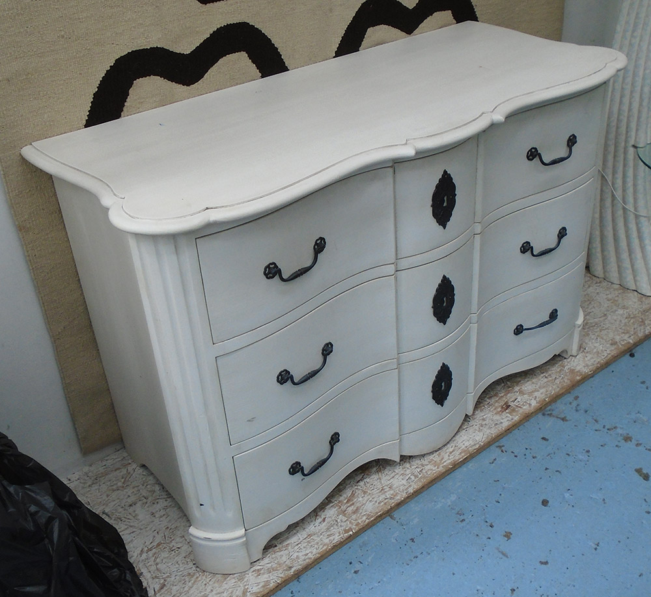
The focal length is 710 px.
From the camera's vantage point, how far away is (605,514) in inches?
60.4

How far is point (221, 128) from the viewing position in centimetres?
135

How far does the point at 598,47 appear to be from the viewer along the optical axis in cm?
158

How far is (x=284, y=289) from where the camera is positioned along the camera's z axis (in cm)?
122

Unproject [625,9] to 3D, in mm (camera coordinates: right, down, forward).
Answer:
(795, -764, 1883)

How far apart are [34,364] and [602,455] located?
51.6 inches

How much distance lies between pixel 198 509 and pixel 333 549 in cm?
32

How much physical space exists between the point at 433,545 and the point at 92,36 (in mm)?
1227

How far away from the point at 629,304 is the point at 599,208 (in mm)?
302

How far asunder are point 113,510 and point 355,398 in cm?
62

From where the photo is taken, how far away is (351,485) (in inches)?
64.2

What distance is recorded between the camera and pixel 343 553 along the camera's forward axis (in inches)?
58.9

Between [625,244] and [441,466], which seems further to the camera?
[625,244]

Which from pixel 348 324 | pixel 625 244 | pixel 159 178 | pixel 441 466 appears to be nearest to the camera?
pixel 159 178

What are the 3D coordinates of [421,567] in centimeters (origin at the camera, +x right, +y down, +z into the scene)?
(20, 55, 145)

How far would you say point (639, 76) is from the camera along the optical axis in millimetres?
1913

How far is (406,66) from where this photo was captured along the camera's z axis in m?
1.59

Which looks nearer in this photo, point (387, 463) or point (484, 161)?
point (484, 161)

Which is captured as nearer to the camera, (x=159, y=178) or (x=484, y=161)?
(x=159, y=178)

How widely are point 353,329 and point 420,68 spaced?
616mm

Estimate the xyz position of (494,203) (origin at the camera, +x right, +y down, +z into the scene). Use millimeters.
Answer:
(358, -202, 1507)

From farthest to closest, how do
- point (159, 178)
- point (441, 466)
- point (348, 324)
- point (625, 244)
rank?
point (625, 244), point (441, 466), point (348, 324), point (159, 178)

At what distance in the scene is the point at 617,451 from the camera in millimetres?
1678
